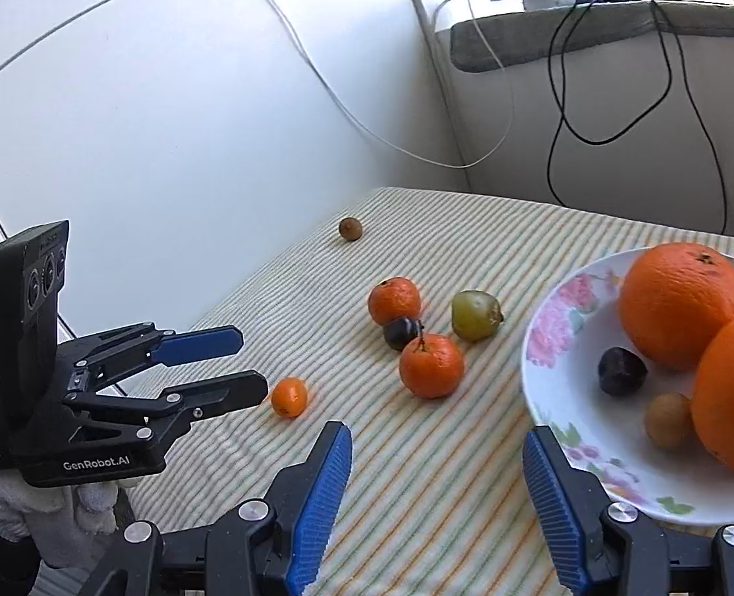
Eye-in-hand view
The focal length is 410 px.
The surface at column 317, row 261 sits 17 in from the camera.
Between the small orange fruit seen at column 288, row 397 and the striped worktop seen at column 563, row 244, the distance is 9 in.
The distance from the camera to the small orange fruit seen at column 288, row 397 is 10 in.
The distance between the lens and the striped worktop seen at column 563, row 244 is 12 in.
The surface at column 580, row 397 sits 7 in from the camera.
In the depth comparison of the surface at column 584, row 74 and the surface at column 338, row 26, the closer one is the surface at column 584, row 74.
